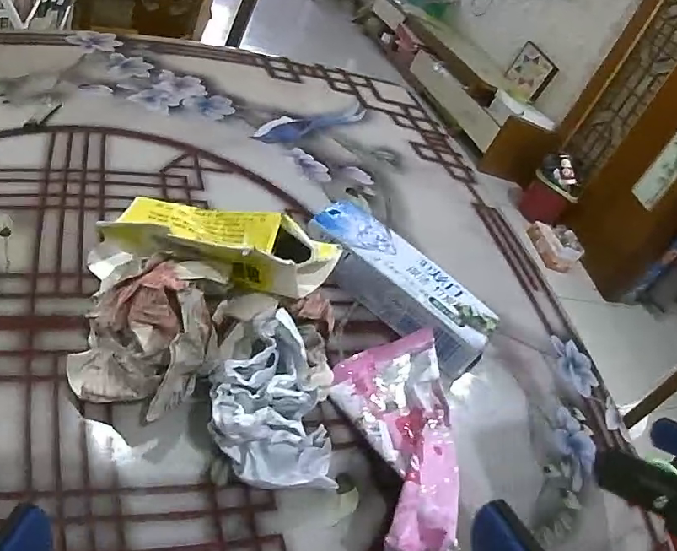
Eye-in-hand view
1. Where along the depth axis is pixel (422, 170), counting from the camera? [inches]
About 22.7 in.
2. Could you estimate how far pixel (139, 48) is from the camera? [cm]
About 54.5 cm.
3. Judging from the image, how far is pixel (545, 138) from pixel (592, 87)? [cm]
About 40.6 cm.
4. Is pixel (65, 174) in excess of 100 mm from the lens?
Yep.
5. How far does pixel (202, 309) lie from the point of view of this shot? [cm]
About 24.6 cm.
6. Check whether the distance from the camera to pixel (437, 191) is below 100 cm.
Yep.
